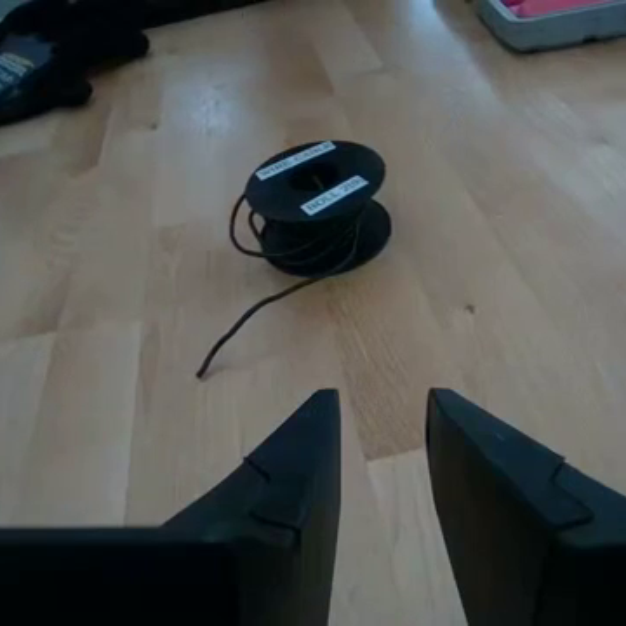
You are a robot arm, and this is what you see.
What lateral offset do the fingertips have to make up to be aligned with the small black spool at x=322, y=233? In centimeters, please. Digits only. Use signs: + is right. -1.5
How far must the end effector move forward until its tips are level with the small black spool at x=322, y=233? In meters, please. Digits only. 0.155
